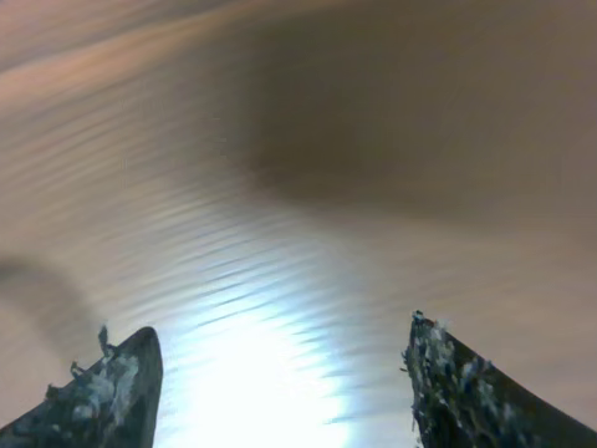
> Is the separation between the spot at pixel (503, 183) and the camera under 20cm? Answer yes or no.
yes
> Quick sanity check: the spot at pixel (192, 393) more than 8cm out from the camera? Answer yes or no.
yes
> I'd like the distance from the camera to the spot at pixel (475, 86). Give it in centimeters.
about 15.6cm
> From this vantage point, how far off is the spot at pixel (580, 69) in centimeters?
about 15.5cm
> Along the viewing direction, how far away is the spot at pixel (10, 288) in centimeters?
about 16.7cm
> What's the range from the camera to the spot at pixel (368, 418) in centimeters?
about 17.1cm
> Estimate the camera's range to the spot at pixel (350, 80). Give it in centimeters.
about 15.7cm
